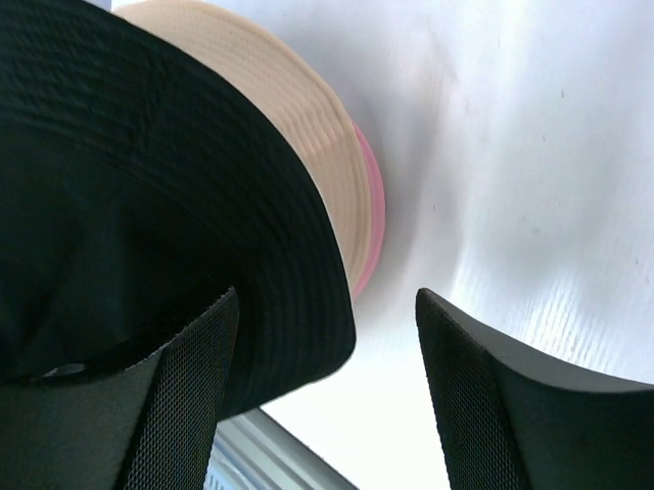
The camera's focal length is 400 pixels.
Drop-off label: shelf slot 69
Measured from the camera, is the surface at (453, 157) farther than the surface at (154, 52)? Write 1 for yes and 0 for no. -> 1
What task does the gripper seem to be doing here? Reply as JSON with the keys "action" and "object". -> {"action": "picking up or placing", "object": "black hat"}
What's the range from the camera to the peach hat @ (307, 123) (cm)? Digits only. -> 22.8
Is the surface at (335, 333) farther from the camera than the surface at (125, 278)? Write 1 for yes and 0 for no. -> 1
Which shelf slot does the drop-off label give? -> The drop-off label gives shelf slot 69.
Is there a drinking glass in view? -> No, there is no drinking glass in view.
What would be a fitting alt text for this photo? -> A gripper's dark fingers are close to a pile of overlapping hats on a white surface.
